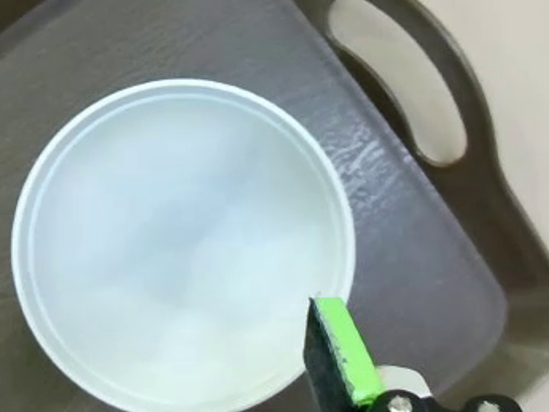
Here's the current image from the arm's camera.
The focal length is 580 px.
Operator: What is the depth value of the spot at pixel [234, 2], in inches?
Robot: 9.6
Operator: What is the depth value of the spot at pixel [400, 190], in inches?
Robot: 9.8
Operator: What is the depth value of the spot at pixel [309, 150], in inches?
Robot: 7.5
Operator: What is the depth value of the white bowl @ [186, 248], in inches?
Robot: 9.1
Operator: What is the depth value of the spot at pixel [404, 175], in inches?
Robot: 9.8
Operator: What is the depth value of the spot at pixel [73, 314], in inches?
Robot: 7.9
